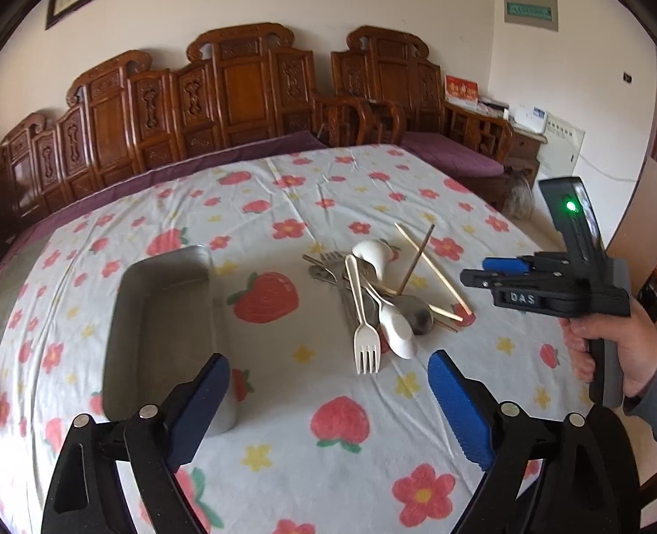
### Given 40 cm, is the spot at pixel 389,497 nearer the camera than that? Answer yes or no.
Yes.

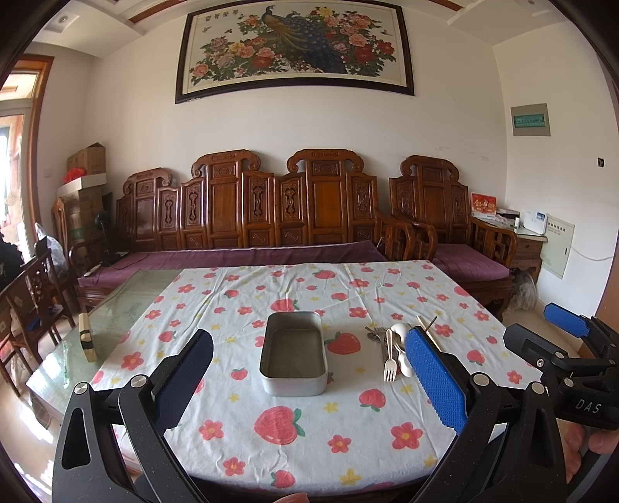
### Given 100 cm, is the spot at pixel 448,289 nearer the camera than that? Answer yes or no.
Yes.

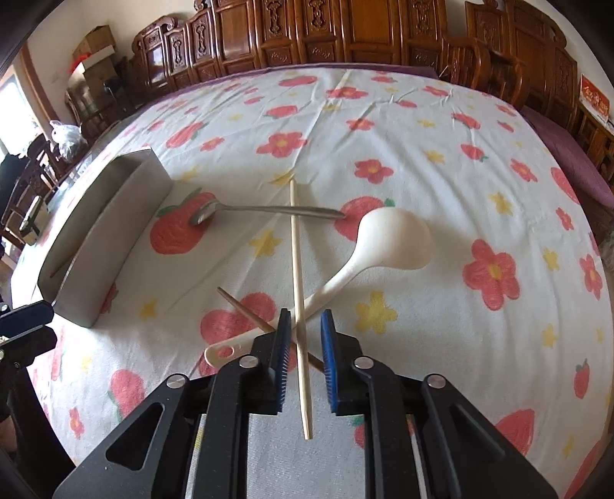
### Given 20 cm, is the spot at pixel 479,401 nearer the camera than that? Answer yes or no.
Yes.

